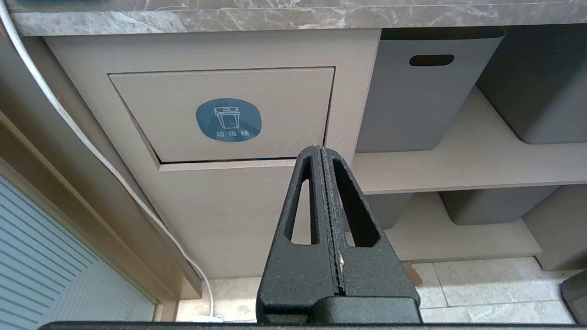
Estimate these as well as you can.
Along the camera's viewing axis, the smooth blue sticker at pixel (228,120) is 47.1 centimeters out.
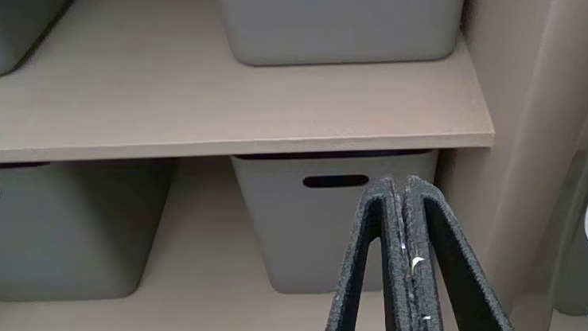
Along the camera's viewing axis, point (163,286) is 85.3 centimeters out.
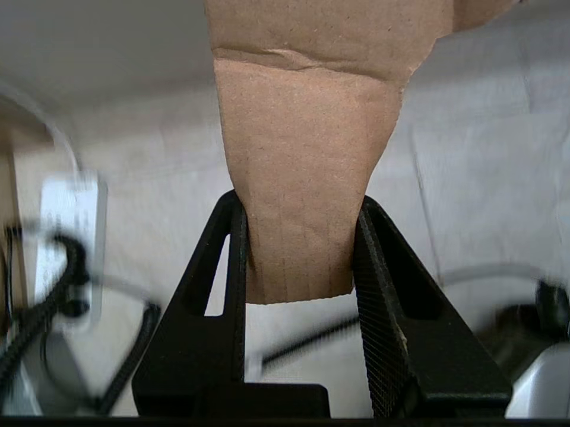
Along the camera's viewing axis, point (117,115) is 62.0 centimeters out.
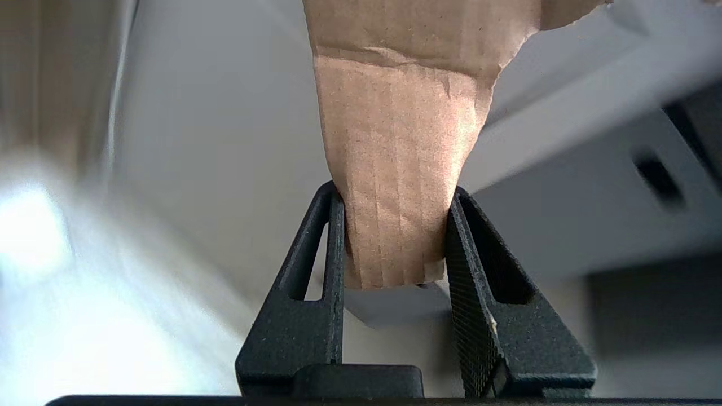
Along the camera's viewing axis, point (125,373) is 61.7 centimeters out.
